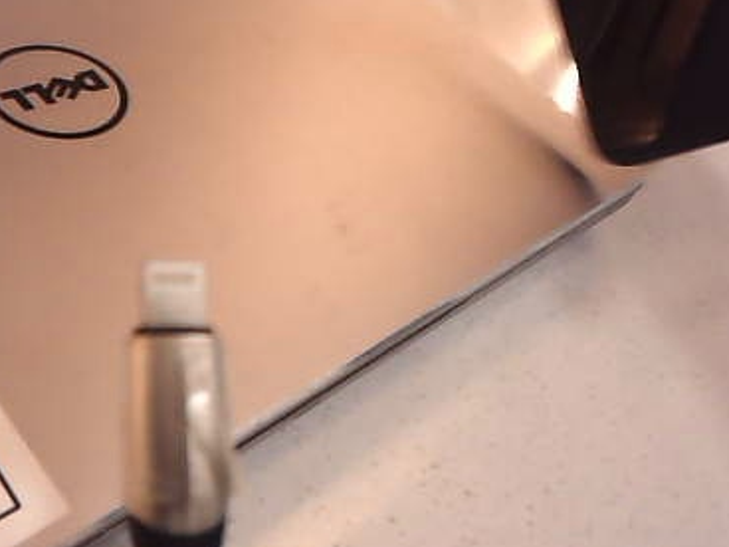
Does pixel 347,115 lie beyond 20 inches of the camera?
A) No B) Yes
A
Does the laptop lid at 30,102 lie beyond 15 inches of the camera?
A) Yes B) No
B
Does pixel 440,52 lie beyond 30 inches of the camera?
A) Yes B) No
B
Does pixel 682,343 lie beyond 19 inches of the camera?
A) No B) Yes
A
